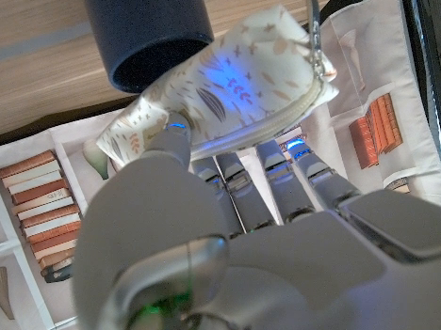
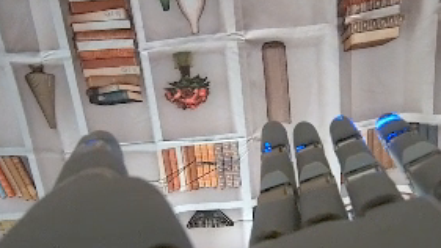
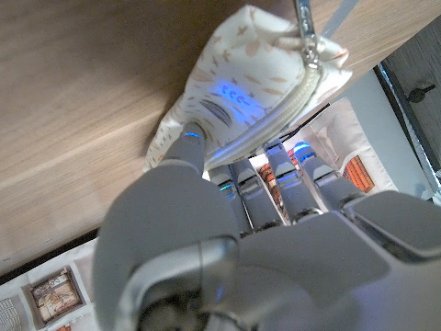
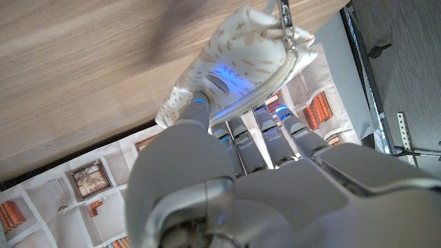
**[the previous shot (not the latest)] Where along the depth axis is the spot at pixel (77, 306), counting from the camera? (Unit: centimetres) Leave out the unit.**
66.7

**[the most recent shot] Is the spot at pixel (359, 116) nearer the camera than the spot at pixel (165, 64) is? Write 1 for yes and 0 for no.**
0

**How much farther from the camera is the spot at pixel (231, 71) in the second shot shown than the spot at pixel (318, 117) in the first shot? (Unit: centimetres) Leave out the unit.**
23.8

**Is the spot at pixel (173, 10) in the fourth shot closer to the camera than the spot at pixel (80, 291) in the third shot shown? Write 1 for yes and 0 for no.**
1

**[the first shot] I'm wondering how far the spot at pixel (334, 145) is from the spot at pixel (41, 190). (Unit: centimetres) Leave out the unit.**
66.1

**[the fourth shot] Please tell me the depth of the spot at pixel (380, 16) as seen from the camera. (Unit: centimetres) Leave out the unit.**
121.7

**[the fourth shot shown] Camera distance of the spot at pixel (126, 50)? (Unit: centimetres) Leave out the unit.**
19.5

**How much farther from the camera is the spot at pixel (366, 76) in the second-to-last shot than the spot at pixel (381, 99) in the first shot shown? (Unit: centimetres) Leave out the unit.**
108.0

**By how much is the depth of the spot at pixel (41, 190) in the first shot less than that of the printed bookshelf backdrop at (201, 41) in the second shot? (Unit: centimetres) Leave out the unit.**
29.4

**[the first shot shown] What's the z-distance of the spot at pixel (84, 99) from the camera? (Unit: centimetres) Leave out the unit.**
41.5

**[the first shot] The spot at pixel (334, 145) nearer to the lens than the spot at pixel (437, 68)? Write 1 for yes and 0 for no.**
1

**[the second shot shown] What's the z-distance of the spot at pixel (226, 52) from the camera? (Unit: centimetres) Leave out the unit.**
73.1

